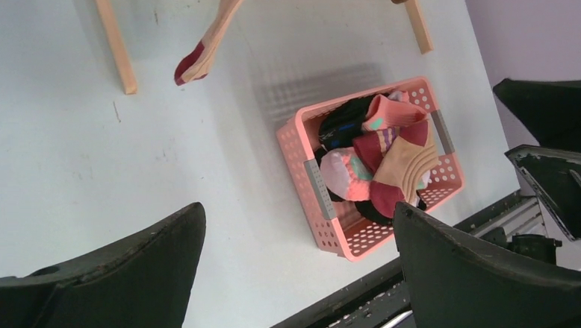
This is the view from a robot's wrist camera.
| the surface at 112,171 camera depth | 14.5 inches |
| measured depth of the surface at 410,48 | 26.6 inches |
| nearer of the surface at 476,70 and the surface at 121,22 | the surface at 121,22 |
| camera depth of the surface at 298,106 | 20.0 inches |
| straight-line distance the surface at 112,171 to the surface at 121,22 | 7.3 inches |
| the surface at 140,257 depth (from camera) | 3.6 inches |
